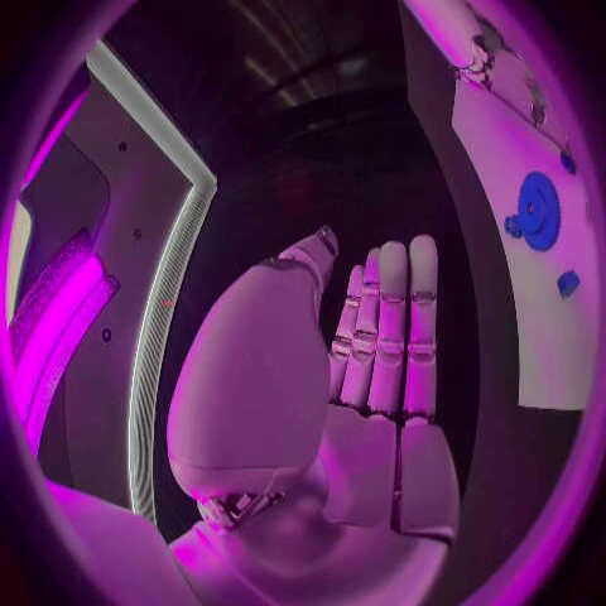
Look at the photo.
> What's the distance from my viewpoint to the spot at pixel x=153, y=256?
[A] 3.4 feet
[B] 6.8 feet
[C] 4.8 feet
A
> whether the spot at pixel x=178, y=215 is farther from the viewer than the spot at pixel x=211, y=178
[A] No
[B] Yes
A
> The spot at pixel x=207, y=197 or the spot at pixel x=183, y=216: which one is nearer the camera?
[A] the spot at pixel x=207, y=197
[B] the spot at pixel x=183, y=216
B
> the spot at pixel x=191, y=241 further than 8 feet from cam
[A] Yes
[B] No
B
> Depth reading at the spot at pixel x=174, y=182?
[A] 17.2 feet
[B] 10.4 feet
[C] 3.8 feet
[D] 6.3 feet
C
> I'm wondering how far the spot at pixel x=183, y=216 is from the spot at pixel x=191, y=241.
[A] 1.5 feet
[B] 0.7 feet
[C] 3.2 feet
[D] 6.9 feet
B
